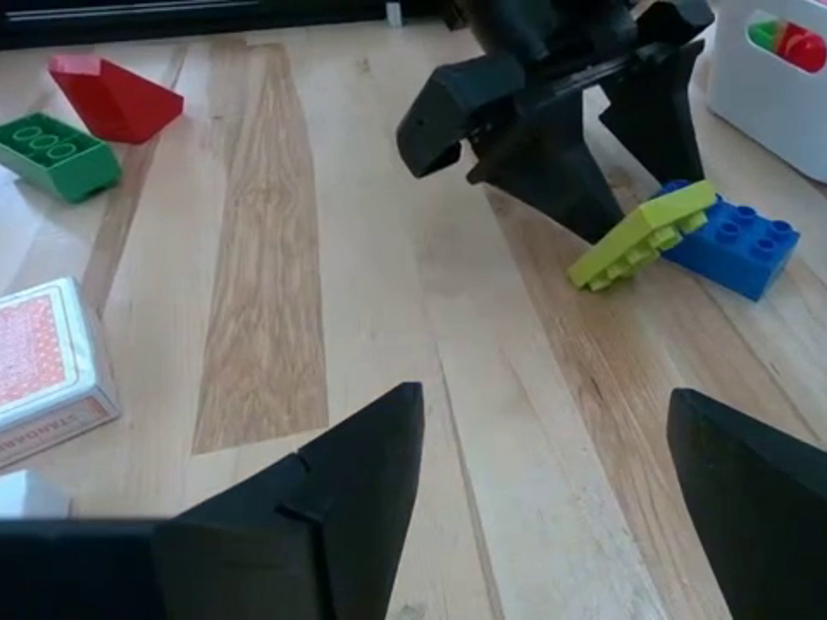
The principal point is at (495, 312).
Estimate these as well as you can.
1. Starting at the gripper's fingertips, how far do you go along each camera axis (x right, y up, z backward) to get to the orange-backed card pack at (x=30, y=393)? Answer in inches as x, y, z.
(-6.4, -0.3, -2.9)
